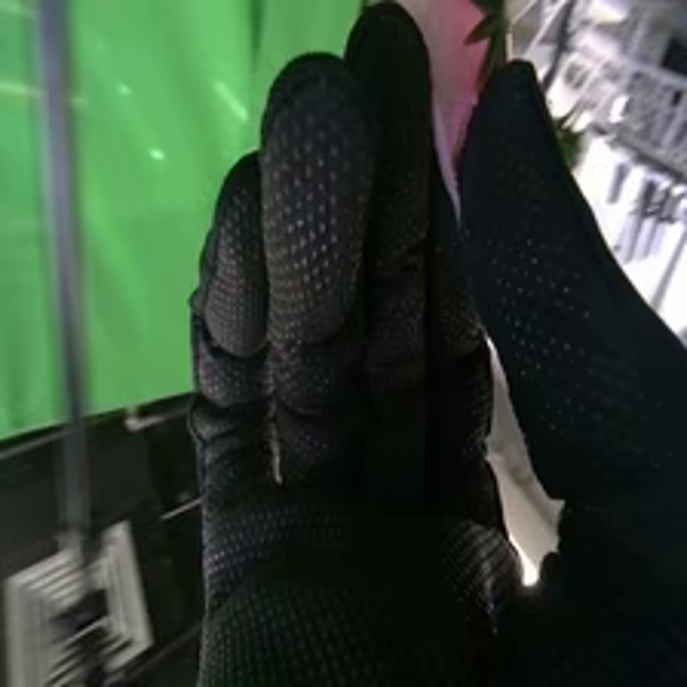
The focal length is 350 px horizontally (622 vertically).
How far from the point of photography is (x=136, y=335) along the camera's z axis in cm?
111.3

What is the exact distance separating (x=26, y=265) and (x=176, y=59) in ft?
1.57

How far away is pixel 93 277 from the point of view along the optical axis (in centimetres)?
97.7

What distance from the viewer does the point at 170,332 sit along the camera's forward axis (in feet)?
3.97

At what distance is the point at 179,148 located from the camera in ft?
3.48

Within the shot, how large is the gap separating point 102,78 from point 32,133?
0.584 ft

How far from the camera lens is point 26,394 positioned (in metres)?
0.90

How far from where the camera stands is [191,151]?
108.9cm

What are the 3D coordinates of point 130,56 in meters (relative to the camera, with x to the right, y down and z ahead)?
(-0.572, -0.423, 0.907)

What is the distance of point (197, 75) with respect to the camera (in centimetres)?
103.8

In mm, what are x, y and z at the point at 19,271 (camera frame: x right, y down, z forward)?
(-781, -94, 821)

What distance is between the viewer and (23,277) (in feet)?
2.71

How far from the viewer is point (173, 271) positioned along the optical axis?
115.2 centimetres

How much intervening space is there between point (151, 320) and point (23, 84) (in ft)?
1.59

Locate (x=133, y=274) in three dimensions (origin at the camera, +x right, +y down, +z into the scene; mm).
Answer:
(-654, -115, 1055)
